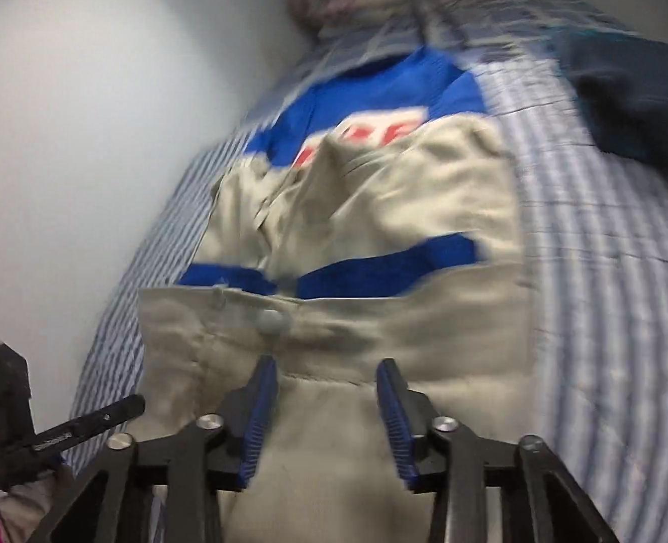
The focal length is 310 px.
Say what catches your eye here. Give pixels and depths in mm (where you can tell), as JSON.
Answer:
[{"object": "shirt", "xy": [370, 84], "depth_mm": 363}, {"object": "teal garment", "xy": [646, 100]}, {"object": "bed", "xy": [622, 285]}, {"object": "grey button", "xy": [272, 322], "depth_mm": 180}]

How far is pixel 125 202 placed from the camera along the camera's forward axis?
485mm

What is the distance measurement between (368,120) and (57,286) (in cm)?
54.7

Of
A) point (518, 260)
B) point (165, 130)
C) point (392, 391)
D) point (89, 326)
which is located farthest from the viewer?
point (165, 130)

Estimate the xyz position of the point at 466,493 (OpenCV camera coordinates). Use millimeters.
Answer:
(30, 48, 50)

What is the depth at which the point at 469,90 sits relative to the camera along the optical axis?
0.854ft

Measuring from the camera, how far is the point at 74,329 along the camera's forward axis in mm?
398

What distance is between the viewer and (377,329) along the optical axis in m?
0.159

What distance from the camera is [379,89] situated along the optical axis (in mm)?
341

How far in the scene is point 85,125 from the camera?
15.10 inches

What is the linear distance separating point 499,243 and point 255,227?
17.8 cm

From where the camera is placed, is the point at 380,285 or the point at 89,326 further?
the point at 89,326

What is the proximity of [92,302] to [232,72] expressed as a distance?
2.163 feet

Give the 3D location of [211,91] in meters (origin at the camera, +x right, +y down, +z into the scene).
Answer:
(-0.296, -0.450, 0.627)

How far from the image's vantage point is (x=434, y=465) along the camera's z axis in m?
0.064

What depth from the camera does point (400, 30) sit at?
1.930ft

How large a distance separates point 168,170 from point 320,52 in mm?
576

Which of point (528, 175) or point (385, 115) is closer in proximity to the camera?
point (528, 175)
